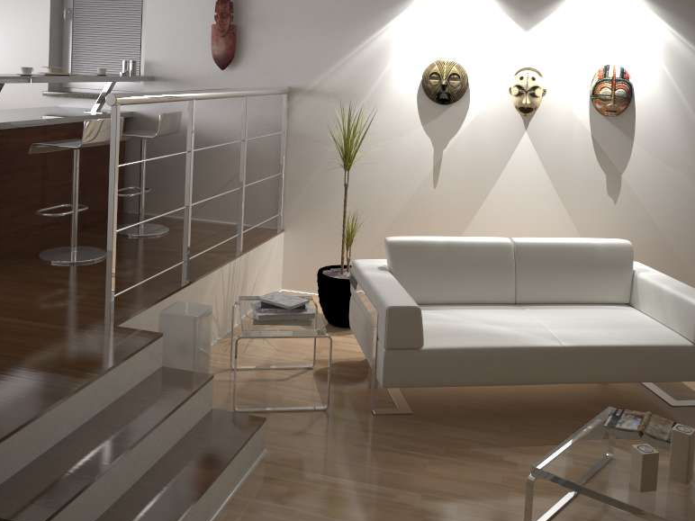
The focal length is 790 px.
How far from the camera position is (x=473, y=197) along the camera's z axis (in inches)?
213

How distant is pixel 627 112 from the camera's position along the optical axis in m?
5.03

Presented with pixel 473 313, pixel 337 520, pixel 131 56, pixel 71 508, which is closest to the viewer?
pixel 71 508

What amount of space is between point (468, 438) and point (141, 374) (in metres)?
1.50

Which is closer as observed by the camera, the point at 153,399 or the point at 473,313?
the point at 153,399

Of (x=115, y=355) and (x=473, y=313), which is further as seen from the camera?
(x=473, y=313)

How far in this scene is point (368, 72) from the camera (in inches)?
213

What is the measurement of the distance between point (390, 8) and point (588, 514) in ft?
11.2

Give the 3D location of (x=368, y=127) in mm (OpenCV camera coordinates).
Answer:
(136, -843, 4974)

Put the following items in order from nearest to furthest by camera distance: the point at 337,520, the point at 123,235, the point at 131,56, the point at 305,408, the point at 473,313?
the point at 337,520
the point at 305,408
the point at 473,313
the point at 123,235
the point at 131,56

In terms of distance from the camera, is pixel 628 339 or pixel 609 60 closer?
pixel 628 339

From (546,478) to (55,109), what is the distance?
4394 millimetres

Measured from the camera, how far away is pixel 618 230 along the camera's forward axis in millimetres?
5217

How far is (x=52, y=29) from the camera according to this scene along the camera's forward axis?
601 centimetres

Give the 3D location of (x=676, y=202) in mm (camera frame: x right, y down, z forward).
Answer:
(2108, -375, 5084)

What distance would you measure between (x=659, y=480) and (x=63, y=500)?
2.03 meters

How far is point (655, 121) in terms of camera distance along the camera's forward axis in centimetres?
499

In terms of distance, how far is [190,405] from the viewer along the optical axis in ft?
11.1

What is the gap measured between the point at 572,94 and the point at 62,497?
3.86 m

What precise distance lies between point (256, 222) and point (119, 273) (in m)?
1.56

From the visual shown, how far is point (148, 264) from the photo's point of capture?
15.4 ft

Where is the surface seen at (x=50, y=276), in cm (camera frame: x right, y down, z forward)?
(-161, 8, 436)

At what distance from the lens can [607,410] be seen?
140 inches
